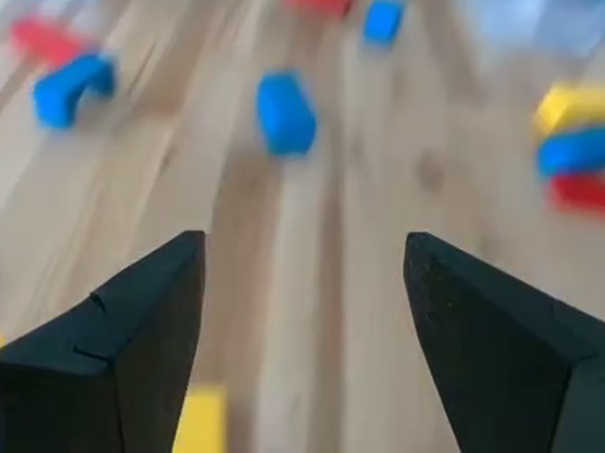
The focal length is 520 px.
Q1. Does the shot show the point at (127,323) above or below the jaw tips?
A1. Below

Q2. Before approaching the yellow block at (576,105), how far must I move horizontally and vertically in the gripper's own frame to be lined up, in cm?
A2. Right: 24.3 cm, down: 4.2 cm

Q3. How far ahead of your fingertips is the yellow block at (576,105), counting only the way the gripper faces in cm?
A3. About 32.2 cm

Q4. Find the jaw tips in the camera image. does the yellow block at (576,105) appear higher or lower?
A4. Higher

